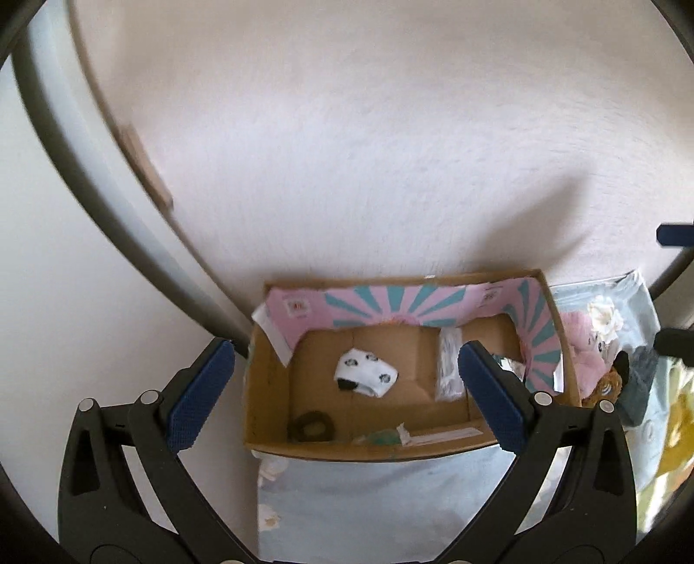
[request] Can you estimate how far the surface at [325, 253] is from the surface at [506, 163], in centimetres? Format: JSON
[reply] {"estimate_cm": 16.8}
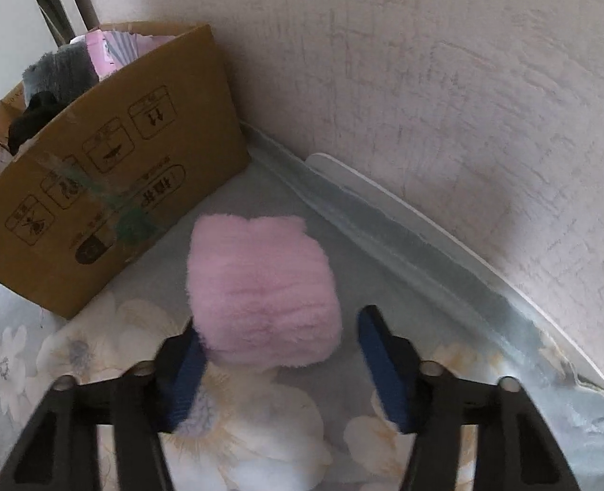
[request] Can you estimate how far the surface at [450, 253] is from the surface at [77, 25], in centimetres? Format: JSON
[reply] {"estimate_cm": 48.0}
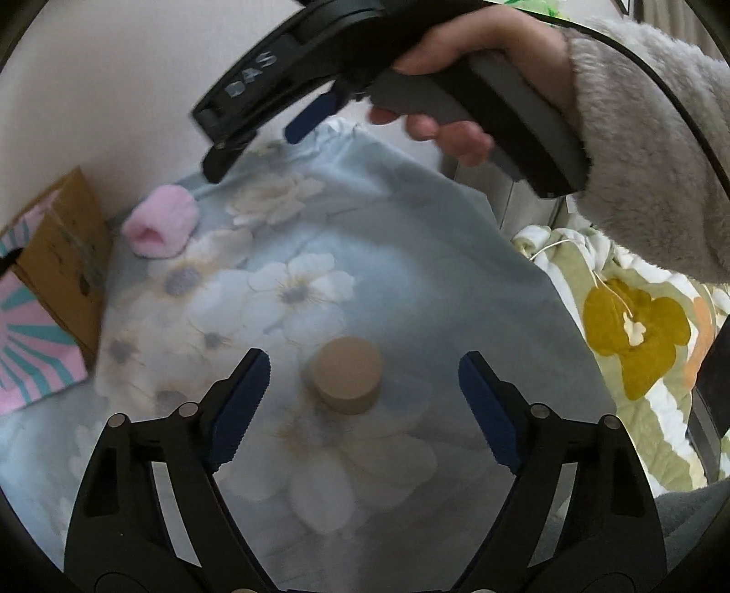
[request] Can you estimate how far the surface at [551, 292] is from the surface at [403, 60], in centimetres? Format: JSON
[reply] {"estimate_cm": 21.0}
